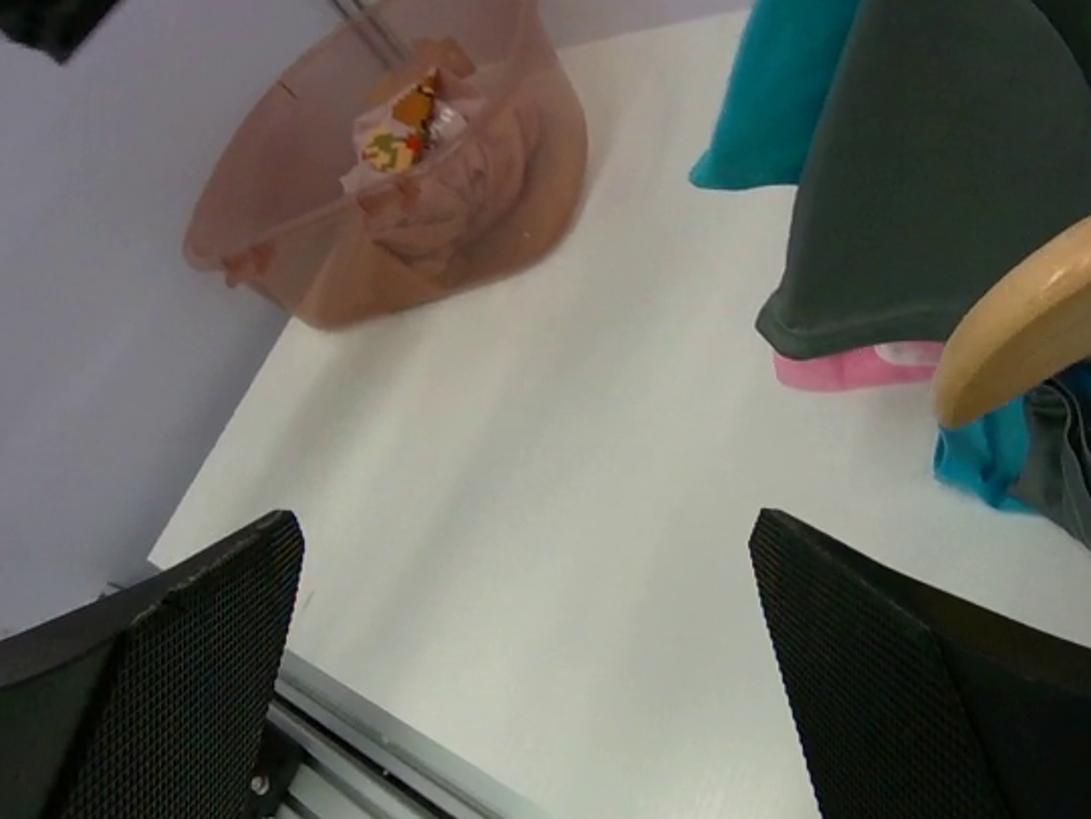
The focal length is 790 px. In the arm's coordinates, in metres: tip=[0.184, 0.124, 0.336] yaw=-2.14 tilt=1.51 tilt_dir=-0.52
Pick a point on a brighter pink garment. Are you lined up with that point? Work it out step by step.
Brighter pink garment: at (902, 362)
Going straight down, the gripper lands at: (898, 798)
Gap right in the picture ≈ 0.065 m
Gap up in the picture ≈ 0.236 m
Picture right, in the arm's axes = (cos(yaw), sin(yaw)) = (cos(-2.14), sin(-2.14)) = (-0.539, -0.842)
Picture up, in the arm's axes = (-sin(yaw), cos(yaw)) = (0.842, -0.539)
Move = gap right × picture right + gap up × picture up = 0.065 × (-0.539, -0.842) + 0.236 × (0.842, -0.539) = (0.164, -0.182) m
Target = tip + move = (0.184, 0.124) + (0.164, -0.182) = (0.348, -0.058) m
Length of the move = √(0.164² + (-0.182)²) = 0.245 m
Lined up (within 0.02 m)? 0.245 ≥ 0.02, so no
